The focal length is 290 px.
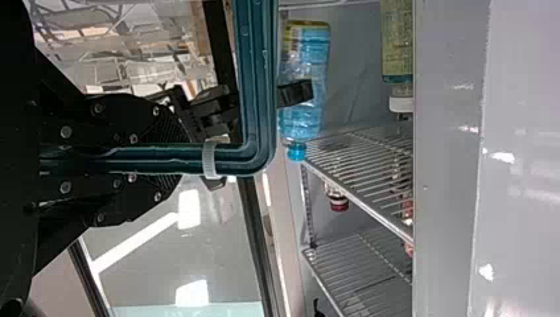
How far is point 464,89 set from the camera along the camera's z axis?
5.16 inches

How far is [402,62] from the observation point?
11.57 inches

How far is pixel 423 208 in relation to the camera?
17.0cm

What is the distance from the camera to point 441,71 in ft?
0.456

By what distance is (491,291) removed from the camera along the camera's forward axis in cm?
15.2

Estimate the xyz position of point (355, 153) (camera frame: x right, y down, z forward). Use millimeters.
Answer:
(143, -7, 543)

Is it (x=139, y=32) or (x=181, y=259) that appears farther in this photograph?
(x=181, y=259)

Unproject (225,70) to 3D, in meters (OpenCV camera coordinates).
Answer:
(-0.119, -0.188, 0.617)

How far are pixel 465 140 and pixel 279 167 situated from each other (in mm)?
548

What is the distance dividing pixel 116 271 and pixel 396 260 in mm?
750

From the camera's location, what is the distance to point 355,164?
0.496 m

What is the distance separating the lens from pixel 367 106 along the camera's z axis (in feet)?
2.272

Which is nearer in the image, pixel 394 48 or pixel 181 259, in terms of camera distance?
pixel 394 48

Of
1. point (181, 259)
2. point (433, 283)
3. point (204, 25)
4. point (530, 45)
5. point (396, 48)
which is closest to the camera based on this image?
point (530, 45)

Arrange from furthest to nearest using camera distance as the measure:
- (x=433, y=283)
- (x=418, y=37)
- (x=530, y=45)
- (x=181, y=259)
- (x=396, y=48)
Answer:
(x=181, y=259), (x=396, y=48), (x=433, y=283), (x=418, y=37), (x=530, y=45)

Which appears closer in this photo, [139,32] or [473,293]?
[473,293]

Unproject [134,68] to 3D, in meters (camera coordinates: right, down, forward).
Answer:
(-0.343, -0.210, 0.667)

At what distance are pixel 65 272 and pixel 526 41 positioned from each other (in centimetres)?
104.1

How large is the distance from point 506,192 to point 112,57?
0.764m

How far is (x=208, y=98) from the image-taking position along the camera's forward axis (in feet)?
1.305

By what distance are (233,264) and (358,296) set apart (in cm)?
34.8

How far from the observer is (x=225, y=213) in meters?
0.758

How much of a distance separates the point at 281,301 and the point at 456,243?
0.736 metres
